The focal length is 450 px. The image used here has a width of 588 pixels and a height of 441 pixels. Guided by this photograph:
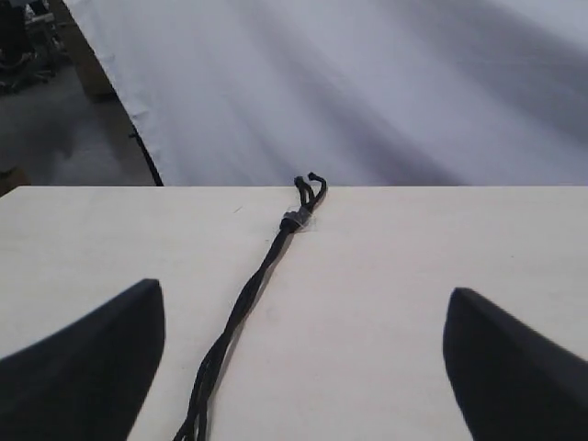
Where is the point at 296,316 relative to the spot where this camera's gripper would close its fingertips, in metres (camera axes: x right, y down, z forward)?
(0.001, 0.086, 0.354)

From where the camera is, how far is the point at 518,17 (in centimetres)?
71.8

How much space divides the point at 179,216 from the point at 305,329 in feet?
1.12

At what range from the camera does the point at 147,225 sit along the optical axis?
28.00 inches

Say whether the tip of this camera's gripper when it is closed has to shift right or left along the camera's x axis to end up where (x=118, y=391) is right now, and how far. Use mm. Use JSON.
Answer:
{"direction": "left", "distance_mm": 38}

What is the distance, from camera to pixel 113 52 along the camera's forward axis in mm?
933

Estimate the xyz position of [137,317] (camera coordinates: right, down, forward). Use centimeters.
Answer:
(-3.5, 2.6, 10.2)

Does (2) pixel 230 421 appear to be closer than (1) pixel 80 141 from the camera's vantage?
Yes

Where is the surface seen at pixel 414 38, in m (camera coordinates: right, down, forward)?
(0.209, -0.283, 0.785)

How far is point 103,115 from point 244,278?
3109mm

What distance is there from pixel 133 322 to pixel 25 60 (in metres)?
4.45

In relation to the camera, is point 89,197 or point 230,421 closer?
point 230,421

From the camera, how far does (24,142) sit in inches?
123.27

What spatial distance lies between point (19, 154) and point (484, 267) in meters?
3.17

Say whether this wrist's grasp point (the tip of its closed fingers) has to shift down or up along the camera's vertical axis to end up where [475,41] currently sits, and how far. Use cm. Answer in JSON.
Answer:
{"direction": "up", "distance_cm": 30.1}

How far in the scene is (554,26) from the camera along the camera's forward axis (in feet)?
2.32

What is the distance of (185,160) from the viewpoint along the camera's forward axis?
3.384 feet

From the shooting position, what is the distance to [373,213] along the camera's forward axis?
24.07 inches

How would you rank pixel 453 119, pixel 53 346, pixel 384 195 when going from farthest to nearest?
pixel 453 119, pixel 384 195, pixel 53 346

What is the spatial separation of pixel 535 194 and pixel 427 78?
0.33m

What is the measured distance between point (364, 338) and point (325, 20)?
0.58m

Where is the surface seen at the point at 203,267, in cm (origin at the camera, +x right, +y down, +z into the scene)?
(-11.6, 8.4, 58.4)

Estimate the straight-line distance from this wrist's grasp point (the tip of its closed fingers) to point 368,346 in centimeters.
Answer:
32.4

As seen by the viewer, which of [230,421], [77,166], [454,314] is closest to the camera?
[454,314]

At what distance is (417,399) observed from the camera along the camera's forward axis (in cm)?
36.7

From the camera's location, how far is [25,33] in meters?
3.71
